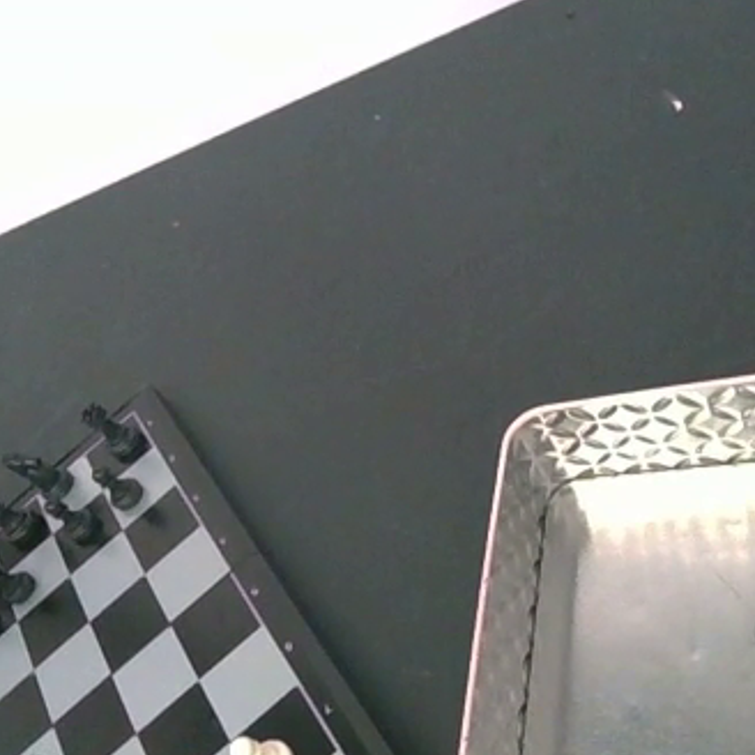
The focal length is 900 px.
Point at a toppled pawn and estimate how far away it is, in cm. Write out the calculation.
Location: (127, 445)
Endpoints: (89, 405), (139, 456)
Apparent span = √((139 − 89)² + (456 − 405)²) = 71 px
Physical span ≈ 3.3 cm
Distance = focal length × physical span / apparent span = 900 × 3.3 / 71 = 41.8 cm
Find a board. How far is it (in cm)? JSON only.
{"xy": [157, 643], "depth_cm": 35.9}
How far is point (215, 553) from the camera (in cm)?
37.0
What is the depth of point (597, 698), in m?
0.281
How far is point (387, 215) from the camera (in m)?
0.462
